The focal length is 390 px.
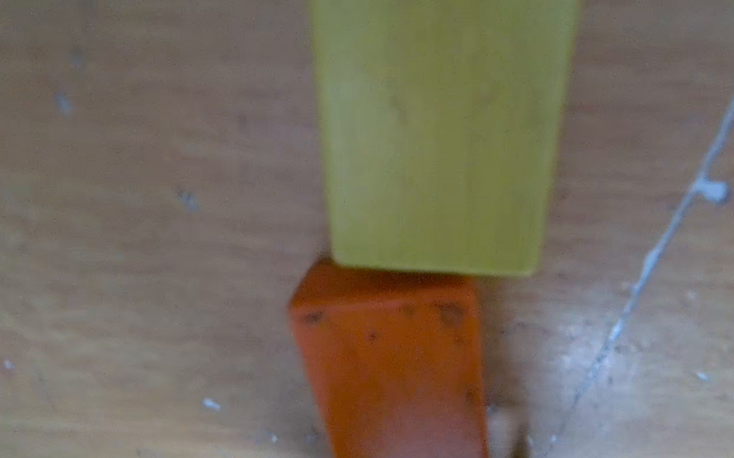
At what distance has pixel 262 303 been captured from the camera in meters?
0.08

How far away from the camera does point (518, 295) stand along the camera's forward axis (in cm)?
6.6

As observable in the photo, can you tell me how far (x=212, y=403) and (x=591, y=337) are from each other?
3.13 inches

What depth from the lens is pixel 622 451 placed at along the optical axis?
0.08 metres

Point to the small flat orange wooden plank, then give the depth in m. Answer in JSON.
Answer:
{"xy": [404, 401], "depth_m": 0.063}

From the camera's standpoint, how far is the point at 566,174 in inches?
2.28

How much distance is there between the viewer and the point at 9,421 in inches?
3.95

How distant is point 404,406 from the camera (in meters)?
0.06

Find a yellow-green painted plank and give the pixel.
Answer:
[446,96]

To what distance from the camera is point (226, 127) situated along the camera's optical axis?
65 millimetres

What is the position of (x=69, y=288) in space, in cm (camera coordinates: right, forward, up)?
(-5.5, 8.3, -1.1)

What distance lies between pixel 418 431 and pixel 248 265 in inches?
1.60

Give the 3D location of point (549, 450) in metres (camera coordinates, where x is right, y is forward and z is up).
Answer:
(0.040, 0.078, -0.046)

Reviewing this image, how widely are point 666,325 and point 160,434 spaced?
10.9 cm

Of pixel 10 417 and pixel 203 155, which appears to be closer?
pixel 203 155

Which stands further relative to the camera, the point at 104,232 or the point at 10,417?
the point at 10,417

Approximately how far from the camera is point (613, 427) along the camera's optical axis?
0.241ft

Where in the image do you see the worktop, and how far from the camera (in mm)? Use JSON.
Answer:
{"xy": [86, 219], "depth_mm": 76}

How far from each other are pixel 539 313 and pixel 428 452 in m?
0.03

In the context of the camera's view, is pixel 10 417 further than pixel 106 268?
Yes
